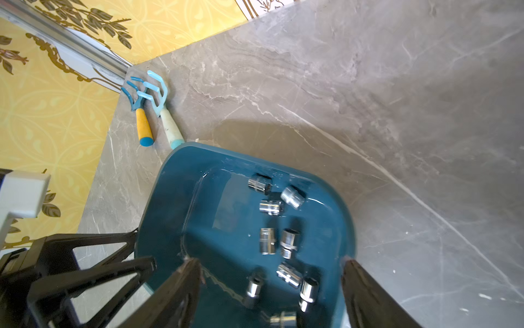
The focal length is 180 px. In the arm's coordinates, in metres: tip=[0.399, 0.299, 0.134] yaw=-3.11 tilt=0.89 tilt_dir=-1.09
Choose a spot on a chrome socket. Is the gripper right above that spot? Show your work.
Chrome socket: pixel (290, 195)
Spot straight below the gripper: (320, 249)
Gap right in the image ≈ -0.025 m
Gap up in the image ≈ 0.053 m
Image right, in the arm's axes = (cos(yaw), sin(yaw)) = (cos(-3.11), sin(-3.11)) = (-1.000, -0.032)
Image up, in the arm's axes = (-sin(yaw), cos(yaw)) = (0.032, -1.000)
Move = gap right * image right + gap up * image up = -0.025 * (-1.000, -0.032) + 0.053 * (0.032, -1.000) = (0.027, -0.052) m
Goal = tip + move = (0.399, 0.299) + (0.027, -0.052) = (0.426, 0.247) m
Length of the move = sqrt(0.027^2 + (-0.052)^2) = 0.059 m
Lined up (within 0.02 m)? 0.059 >= 0.02, so no
